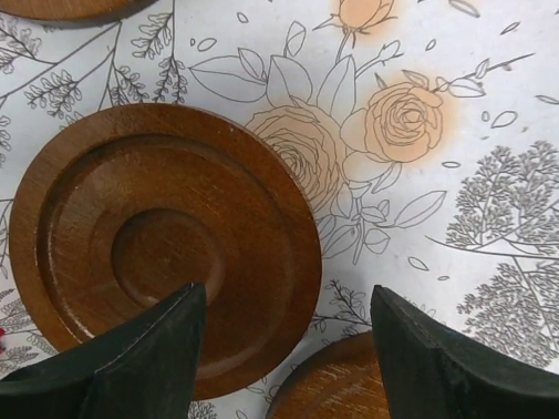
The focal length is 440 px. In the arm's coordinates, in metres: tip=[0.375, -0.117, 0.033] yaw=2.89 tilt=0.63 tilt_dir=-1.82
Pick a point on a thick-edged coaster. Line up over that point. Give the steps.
Thick-edged coaster: at (147, 200)
Where the gripper would land: (288, 290)
Gap right in the picture ≈ -0.048 m
Gap up in the picture ≈ 0.032 m
Picture right, in the arm's axes = (cos(yaw), sin(yaw)) = (cos(2.89), sin(2.89)) = (-0.969, 0.249)
Picture up, in the arm's axes = (-sin(yaw), cos(yaw)) = (-0.249, -0.969)
Move = gap right × picture right + gap up × picture up = -0.048 × (-0.969, 0.249) + 0.032 × (-0.249, -0.969) = (0.039, -0.043) m
Target = tip + move = (0.375, -0.117) + (0.039, -0.043) = (0.414, -0.160) m
Distance to move = √(0.039² + (-0.043)²) = 0.058 m
Lined up before moving (within 0.02 m)? 0.058 ≥ 0.02, so no
